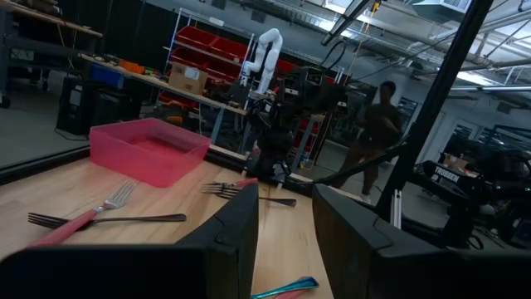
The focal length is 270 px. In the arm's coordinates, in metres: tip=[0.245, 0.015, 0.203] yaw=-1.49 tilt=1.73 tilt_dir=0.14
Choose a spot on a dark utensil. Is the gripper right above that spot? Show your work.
Dark utensil: pixel (48, 221)
Where the gripper would land: below the image
Offset right in the image: about -0.234 m
Offset up in the image: about 0.212 m
Image right, in the arm's axes = (cos(yaw), sin(yaw)) = (cos(-1.49), sin(-1.49)) = (0.081, -0.997)
Image up, in the arm's axes = (-sin(yaw), cos(yaw)) = (0.997, 0.081)
Move = offset right * image right + offset up * image up = -0.234 * (0.081, -0.997) + 0.212 * (0.997, 0.081) = (0.192, 0.250) m
Target = tip + move = (0.245, 0.015) + (0.192, 0.250) = (0.437, 0.265) m
Length of the move = sqrt(0.192^2 + 0.250^2) = 0.315 m
Lined up (within 0.02 m)? 0.315 >= 0.02, so no
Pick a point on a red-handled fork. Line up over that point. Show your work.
Red-handled fork: pixel (117, 200)
Where the gripper would land: below the image
Offset right in the image: about -0.202 m
Offset up in the image: about 0.315 m
Image right, in the arm's axes = (cos(yaw), sin(yaw)) = (cos(-1.49), sin(-1.49)) = (0.081, -0.997)
Image up, in the arm's axes = (-sin(yaw), cos(yaw)) = (0.997, 0.081)
Move = offset right * image right + offset up * image up = -0.202 * (0.081, -0.997) + 0.315 * (0.997, 0.081) = (0.298, 0.227) m
Target = tip + move = (0.245, 0.015) + (0.298, 0.227) = (0.543, 0.242) m
Length of the move = sqrt(0.298^2 + 0.227^2) = 0.375 m
Lined up already (within 0.02 m)? 0.375 >= 0.02, so no
